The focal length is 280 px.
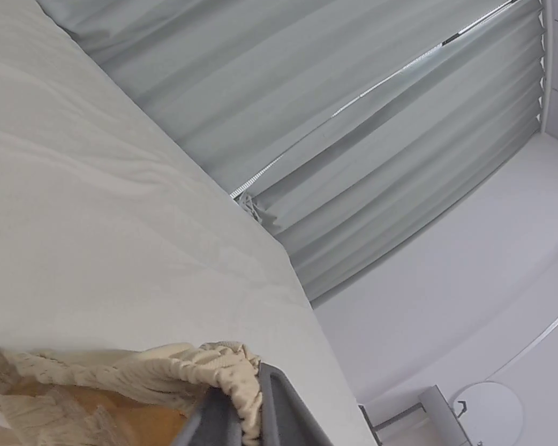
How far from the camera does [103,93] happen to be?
0.703 m

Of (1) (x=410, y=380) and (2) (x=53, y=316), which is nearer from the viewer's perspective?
(2) (x=53, y=316)

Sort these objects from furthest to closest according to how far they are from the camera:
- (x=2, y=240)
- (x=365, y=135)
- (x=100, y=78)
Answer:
(x=365, y=135) > (x=100, y=78) > (x=2, y=240)

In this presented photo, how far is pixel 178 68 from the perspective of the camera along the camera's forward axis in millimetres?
948

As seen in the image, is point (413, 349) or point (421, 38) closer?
point (421, 38)

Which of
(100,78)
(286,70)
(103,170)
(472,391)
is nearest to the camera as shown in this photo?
(103,170)

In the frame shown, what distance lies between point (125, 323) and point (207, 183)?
0.877 metres

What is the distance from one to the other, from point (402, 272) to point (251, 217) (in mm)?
1406

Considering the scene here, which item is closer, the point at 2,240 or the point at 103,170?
the point at 2,240

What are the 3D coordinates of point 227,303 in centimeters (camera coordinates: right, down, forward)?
(-11.8, 18.8, 62.9)

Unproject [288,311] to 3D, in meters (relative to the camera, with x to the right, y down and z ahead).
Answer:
(0.041, 0.333, 1.026)

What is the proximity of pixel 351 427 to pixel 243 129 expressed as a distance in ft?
4.101

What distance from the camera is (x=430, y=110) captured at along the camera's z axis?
143.1 centimetres

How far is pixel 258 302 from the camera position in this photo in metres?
0.810

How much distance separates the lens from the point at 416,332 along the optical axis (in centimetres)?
203.6

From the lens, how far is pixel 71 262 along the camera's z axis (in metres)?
0.298

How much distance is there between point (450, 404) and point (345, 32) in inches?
104.30

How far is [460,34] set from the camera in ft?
4.052

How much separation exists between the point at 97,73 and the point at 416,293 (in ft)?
7.991

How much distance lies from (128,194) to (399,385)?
2.387 m

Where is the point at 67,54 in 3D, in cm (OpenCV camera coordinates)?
(-62.3, -51.9, 61.1)

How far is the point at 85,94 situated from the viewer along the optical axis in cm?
58.6

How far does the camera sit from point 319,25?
3.289ft
